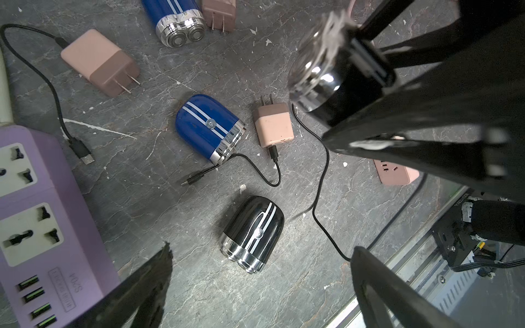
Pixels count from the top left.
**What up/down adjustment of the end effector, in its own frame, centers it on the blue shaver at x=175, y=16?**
up by 125 mm

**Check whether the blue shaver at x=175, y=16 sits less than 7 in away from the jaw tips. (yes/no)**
no

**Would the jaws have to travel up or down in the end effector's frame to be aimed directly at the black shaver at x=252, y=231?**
down

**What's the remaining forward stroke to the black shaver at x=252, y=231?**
73 mm

